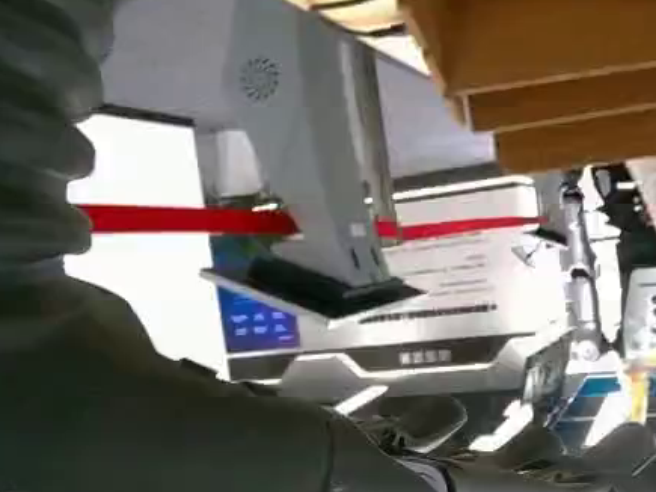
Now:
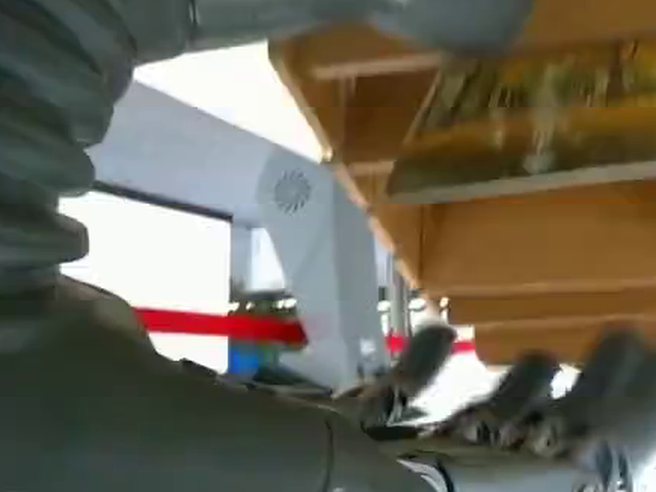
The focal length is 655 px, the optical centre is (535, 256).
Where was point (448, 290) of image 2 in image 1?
[470, 91]
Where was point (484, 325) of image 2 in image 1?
[506, 130]
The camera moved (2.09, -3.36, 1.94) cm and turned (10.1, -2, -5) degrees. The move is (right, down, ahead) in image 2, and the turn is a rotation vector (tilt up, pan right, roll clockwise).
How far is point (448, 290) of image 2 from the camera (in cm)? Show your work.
Match in image 1: (470, 91)
Lens distortion: small
Corrected for the turn = (470, 91) rotated by (-10.1, 2, 5) degrees = (504, 206)
Disparity in y = 206 - 290 = -84 px
Pixels from centre = 206 - 256 = -50 px
Depth = (focal length × move down - pixels from centre × move ahead) / disparity = (655 × (-3.36) - (-50) × 1.94) / (-84) = (-2200.8 - (-97)) / (-84) = -2103.8 / (-84) = 25.0 cm
